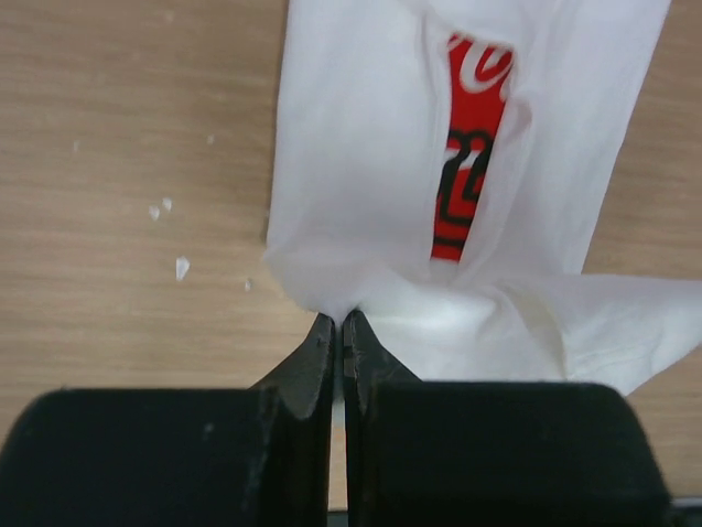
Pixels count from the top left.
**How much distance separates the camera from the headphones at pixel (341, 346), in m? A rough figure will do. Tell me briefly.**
This photo doesn't show any headphones.

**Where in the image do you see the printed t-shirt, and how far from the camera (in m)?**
(362, 131), 0.29 m

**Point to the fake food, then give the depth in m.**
I can't spot any fake food.

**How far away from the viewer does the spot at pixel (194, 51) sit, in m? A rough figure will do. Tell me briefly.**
The depth is 0.26 m.

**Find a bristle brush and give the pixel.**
This image doesn't seem to have a bristle brush in it.

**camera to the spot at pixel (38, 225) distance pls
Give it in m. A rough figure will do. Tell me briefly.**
Its depth is about 0.28 m.

